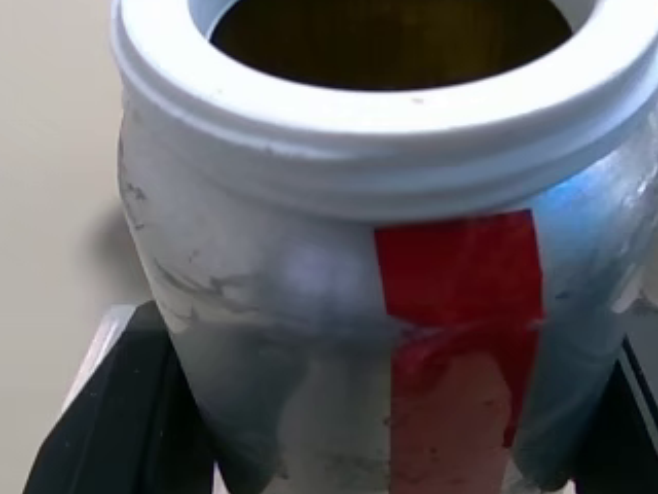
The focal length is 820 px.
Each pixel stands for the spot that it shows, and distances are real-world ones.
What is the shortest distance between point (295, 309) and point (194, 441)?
4.2 centimetres

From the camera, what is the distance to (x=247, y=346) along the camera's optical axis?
0.080 meters

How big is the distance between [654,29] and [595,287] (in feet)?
0.078

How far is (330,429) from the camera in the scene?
8.4 cm

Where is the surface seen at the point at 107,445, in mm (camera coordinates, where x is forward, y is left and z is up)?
(93, 26, -23)

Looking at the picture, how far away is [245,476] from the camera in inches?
4.01

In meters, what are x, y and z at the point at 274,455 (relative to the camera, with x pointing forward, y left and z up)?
(0.093, 0.006, -0.024)

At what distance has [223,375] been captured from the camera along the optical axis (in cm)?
8.7

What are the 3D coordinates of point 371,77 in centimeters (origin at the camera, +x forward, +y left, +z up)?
(10.8, -0.6, 2.2)

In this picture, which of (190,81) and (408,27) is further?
(408,27)

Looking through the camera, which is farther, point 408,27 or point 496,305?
point 408,27

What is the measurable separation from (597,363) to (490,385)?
0.017 metres

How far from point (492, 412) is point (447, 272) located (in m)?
0.021

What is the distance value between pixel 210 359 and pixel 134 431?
0.016 metres

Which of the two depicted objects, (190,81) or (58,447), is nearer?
(190,81)

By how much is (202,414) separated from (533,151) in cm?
5.7

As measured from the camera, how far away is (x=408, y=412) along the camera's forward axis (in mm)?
80

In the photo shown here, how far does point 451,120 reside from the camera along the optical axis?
63 mm

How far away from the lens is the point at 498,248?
6.9cm

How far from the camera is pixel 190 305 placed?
0.082 meters

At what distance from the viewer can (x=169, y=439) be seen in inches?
3.84
